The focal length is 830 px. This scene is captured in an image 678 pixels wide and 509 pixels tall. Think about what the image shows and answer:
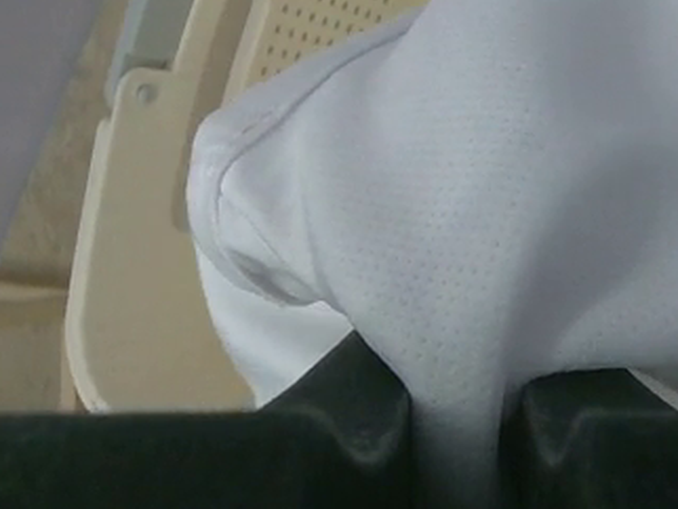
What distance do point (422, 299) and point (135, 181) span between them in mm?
292

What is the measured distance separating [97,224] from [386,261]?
0.929 ft

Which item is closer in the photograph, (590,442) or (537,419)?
(590,442)

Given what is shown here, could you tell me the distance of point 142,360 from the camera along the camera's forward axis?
37.2 cm

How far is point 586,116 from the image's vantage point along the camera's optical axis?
0.097 m

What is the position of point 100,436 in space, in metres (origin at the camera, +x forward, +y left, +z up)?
(0.037, 0.010, -0.007)

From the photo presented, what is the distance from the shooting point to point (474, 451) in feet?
0.276

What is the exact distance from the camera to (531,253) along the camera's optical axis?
0.290ft

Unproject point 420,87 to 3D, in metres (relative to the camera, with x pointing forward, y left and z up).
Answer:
(0.102, -0.010, 0.021)

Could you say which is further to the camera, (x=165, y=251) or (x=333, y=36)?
(x=333, y=36)

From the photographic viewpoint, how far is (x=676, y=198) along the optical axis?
100 millimetres

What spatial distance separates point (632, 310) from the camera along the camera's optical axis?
0.306ft

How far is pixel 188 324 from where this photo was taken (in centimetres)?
39.5

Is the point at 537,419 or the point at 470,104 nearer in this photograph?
the point at 537,419

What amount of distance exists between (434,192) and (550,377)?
24 millimetres

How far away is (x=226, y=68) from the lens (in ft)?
1.228

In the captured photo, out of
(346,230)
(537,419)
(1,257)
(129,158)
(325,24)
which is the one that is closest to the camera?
(537,419)

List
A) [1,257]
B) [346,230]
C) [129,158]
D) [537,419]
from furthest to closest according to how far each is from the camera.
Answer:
[1,257] → [129,158] → [346,230] → [537,419]

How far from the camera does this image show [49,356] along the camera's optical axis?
2.217ft

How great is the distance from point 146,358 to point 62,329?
318 millimetres

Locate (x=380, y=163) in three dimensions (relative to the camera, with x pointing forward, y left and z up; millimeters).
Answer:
(99, -5, 11)

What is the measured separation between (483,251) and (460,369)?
0.013m
